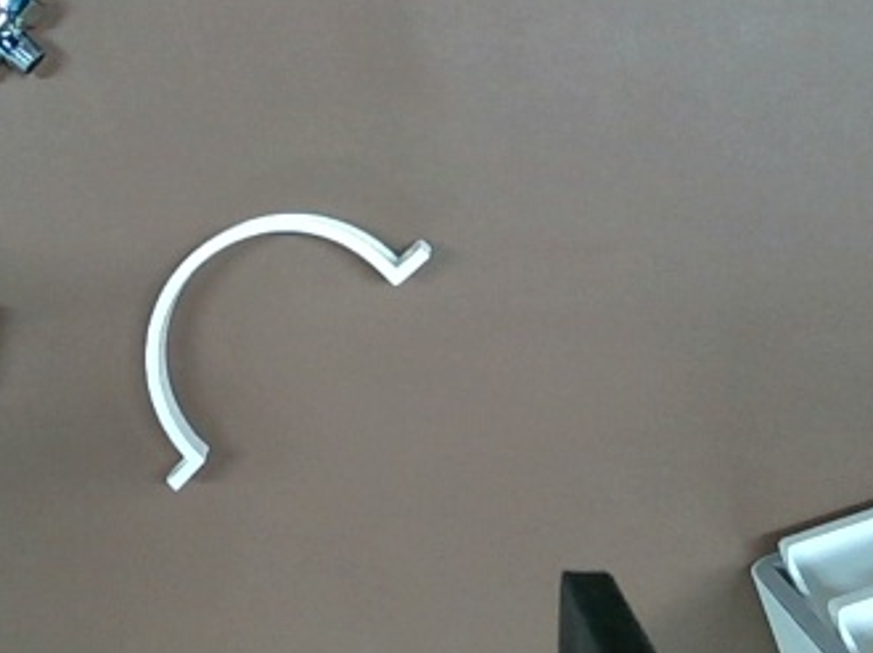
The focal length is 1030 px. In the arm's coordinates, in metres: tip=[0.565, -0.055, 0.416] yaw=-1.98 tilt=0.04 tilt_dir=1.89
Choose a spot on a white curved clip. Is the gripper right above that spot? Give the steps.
White curved clip: at (297, 223)
Where the gripper would land: (331, 236)
Gap right in the image ≈ -0.019 m
Gap up in the image ≈ 0.007 m
Image right, in the arm's axes = (cos(yaw), sin(yaw)) = (cos(-1.98), sin(-1.98)) = (-0.398, -0.917)
Image up, in the arm's axes = (-sin(yaw), cos(yaw)) = (0.917, -0.398)
Move = gap right * image right + gap up * image up = -0.019 * (-0.398, -0.917) + 0.007 * (0.917, -0.398) = (0.014, 0.015) m
Target = tip + move = (0.565, -0.055) + (0.014, 0.015) = (0.579, -0.040) m
Length of the move = sqrt(0.014^2 + 0.015^2) = 0.021 m
Lined up (within 0.02 m)? 0.021 >= 0.02, so no
